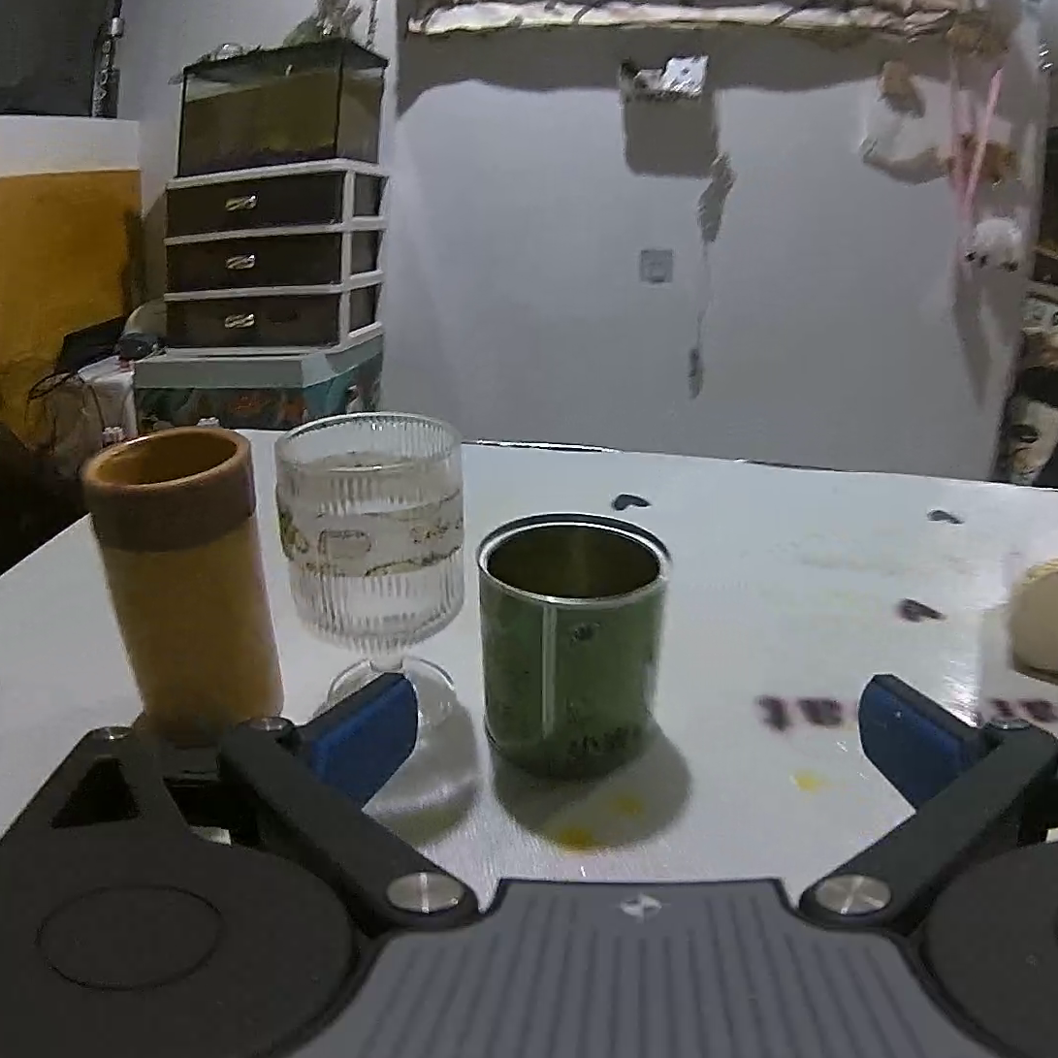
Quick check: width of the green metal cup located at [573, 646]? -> My estimate is 6.7 centimeters.
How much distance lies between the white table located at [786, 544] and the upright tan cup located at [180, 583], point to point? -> About 37.6 centimeters.
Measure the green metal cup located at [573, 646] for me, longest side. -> 11.1 centimeters.
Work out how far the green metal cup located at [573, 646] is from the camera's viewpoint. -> That's 25.0 centimeters.
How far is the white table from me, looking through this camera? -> 49.0 centimeters.
